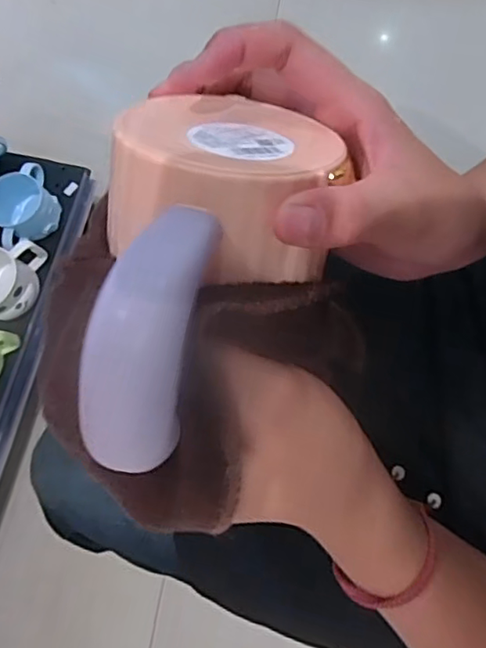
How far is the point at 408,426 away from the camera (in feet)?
1.257

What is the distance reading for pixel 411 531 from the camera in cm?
23.1

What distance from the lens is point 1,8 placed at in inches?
51.52

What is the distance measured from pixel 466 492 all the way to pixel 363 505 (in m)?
0.190

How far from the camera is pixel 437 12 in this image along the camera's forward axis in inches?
51.17

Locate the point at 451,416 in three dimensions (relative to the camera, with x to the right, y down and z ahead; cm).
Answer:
(13.9, 5.3, 37.4)

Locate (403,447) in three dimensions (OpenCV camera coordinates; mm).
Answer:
(109, 73, 385)

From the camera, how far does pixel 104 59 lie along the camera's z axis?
1.469 meters

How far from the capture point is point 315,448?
0.649 feet

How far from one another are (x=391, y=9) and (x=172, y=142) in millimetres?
1456

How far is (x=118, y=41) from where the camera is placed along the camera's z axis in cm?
144.5

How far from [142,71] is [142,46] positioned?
82mm

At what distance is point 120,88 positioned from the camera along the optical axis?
1541 mm

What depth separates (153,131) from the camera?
0.605ft

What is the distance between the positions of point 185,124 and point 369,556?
17.6 centimetres

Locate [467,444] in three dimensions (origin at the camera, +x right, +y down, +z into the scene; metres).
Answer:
(0.147, 0.070, 0.372)
